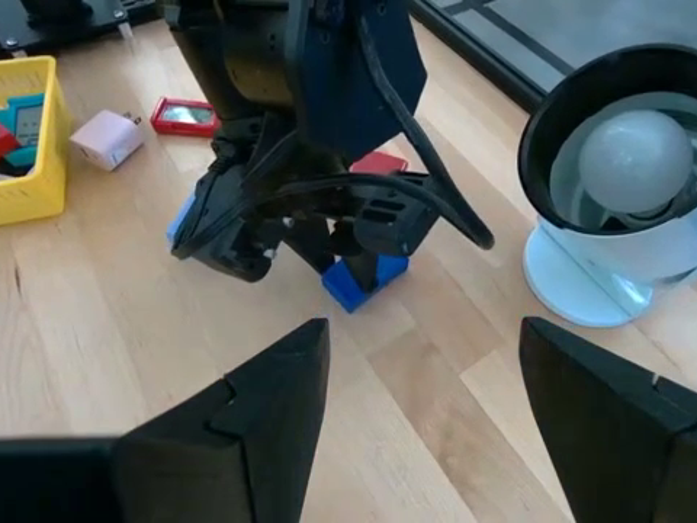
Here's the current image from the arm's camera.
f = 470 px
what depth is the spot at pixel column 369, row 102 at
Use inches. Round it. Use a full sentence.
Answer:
In this image, the depth of the spot at pixel column 369, row 102 is roughly 8 in.
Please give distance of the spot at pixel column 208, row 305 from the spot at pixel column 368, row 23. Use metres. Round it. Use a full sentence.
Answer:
The distance from the spot at pixel column 208, row 305 to the spot at pixel column 368, row 23 is 0.25 m.
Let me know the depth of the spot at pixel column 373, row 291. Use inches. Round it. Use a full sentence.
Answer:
In this image, the depth of the spot at pixel column 373, row 291 is roughly 14 in.
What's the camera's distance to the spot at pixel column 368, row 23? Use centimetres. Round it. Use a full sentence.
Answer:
From where the picture was taken, the spot at pixel column 368, row 23 is about 18 cm away.
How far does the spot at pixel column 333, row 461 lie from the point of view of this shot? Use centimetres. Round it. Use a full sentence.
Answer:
Seen from the camera, the spot at pixel column 333, row 461 lies at a depth of 30 cm.
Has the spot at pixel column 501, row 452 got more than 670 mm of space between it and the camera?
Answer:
No
